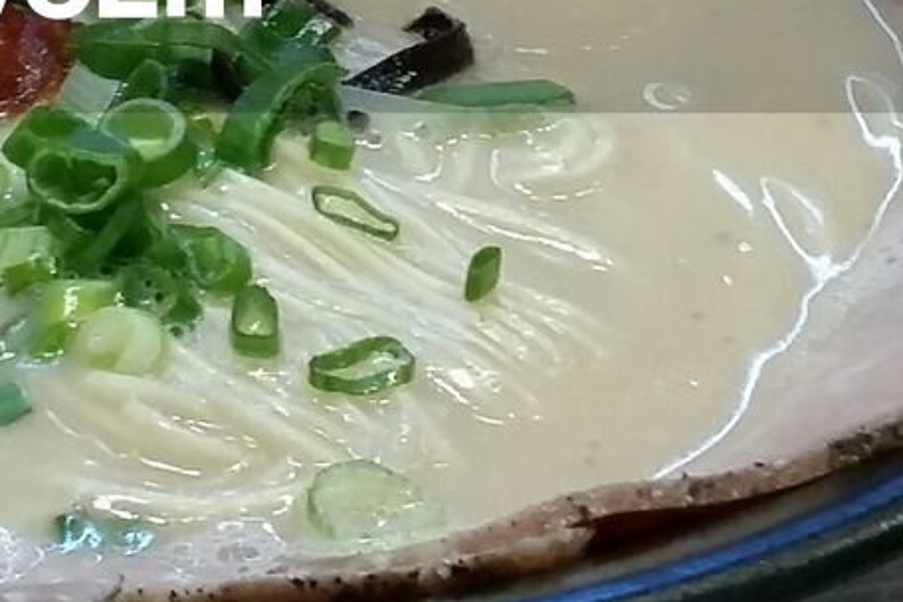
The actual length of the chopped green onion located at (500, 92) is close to 1.8 cm.
